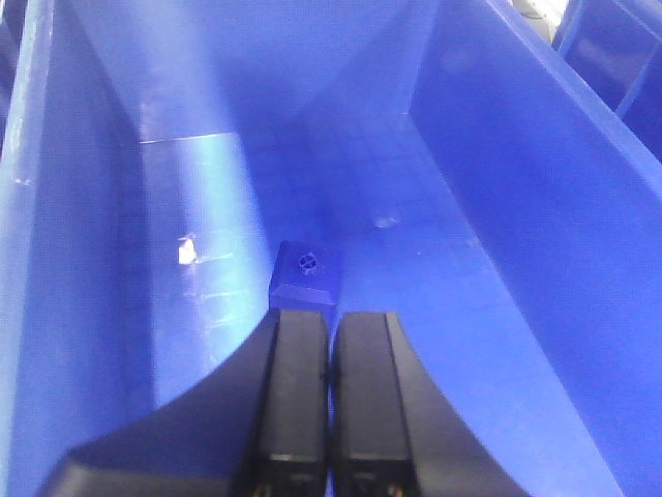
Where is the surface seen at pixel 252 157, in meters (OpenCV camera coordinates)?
(-0.066, -0.071, 0.518)

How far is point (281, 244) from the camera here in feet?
1.16

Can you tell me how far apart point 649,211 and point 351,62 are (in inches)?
12.19

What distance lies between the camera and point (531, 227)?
1.264 feet

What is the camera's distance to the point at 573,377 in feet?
1.18

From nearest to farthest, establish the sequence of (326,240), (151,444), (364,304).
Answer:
(151,444)
(364,304)
(326,240)

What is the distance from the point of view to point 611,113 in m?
0.32

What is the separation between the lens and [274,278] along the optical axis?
0.34 m

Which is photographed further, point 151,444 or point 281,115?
point 281,115

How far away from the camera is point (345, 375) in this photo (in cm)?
9.0

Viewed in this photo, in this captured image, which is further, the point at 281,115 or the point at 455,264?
the point at 281,115

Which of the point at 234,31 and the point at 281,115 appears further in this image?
the point at 281,115

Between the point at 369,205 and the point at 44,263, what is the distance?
0.964ft

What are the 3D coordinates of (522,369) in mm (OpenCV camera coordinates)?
(152, 105, 380)

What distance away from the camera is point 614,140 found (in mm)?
304

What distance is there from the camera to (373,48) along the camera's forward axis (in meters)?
0.50

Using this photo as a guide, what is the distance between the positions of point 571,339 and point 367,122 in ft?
0.99

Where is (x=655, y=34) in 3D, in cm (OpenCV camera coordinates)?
(26.7, -15.3, 40.3)

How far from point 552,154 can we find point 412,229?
14.4 cm

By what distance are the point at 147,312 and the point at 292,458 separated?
348mm

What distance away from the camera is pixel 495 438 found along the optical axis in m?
0.35

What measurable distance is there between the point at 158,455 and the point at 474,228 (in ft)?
1.41

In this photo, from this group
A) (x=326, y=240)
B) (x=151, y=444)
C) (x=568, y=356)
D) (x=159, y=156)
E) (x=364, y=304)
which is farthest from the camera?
(x=159, y=156)
